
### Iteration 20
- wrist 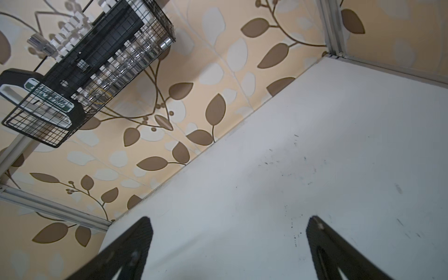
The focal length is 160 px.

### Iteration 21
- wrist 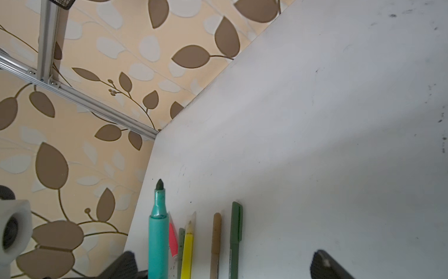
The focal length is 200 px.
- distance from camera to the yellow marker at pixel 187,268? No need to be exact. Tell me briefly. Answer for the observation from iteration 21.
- Looks like 0.34 metres.
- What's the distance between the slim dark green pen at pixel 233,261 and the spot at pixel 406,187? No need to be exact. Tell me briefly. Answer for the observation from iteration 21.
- ~0.21 metres
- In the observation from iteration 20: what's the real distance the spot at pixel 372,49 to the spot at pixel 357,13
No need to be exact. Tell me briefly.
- roughly 0.09 metres
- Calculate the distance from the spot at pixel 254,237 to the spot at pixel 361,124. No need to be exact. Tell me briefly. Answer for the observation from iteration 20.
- It comes to 0.30 metres.
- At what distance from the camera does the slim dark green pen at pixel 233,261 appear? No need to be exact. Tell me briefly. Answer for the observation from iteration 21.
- Around 0.27 metres.
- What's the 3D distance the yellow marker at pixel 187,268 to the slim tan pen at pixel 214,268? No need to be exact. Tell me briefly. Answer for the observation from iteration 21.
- Around 0.07 metres.
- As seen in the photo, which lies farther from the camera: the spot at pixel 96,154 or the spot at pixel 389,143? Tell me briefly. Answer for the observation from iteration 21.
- It's the spot at pixel 96,154.
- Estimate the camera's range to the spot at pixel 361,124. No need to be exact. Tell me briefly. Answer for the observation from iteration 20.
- Depth: 0.32 metres.
